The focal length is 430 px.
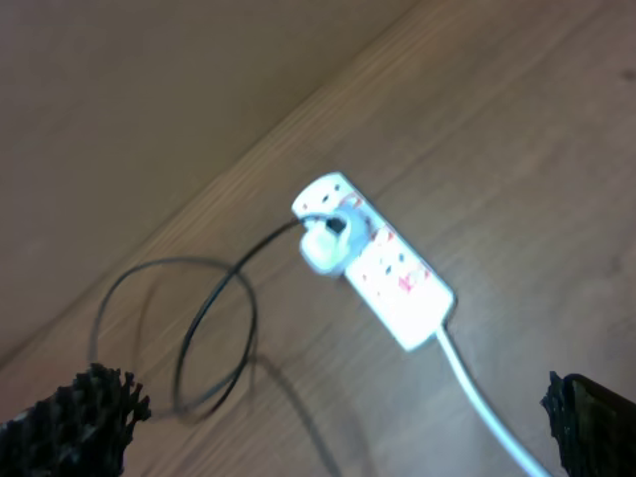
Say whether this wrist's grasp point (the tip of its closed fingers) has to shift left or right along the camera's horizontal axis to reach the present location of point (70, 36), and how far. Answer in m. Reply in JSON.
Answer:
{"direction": "left", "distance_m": 0.213}

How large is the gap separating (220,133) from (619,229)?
0.436 metres

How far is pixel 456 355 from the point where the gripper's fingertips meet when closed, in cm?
31.7

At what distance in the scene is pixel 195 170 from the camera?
0.553m

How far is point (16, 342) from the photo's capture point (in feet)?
2.056

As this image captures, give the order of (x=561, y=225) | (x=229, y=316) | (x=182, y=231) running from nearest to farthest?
1. (x=561, y=225)
2. (x=229, y=316)
3. (x=182, y=231)

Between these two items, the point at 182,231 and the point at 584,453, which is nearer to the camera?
the point at 584,453

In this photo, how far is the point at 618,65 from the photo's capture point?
400 mm

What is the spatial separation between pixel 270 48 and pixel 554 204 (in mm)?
339

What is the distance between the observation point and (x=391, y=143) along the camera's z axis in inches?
19.03

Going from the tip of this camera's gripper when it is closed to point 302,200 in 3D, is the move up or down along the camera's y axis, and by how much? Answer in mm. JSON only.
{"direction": "up", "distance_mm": 76}

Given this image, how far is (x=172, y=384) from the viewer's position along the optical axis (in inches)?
20.27

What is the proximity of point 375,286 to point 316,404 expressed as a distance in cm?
13.5

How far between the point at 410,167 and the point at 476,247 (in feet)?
0.378

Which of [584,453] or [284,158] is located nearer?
[584,453]

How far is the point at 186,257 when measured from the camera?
0.562 m

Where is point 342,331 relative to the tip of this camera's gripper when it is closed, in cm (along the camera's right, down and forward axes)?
(1.9, 6.2, 35.0)

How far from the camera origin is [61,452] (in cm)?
7.4

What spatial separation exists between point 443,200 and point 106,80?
34.6cm

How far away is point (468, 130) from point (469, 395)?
267 mm

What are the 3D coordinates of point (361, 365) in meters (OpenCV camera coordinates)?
(0.043, 0.126, 0.426)

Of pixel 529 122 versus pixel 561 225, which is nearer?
pixel 561 225

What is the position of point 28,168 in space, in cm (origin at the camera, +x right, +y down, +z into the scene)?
(-28.4, -6.9, 44.1)

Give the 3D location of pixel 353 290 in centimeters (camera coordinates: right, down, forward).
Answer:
(3.8, 5.5, 45.2)

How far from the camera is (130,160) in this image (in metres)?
0.494

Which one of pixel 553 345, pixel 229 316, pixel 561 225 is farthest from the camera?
pixel 229 316

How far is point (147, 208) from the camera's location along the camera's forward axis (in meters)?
0.560
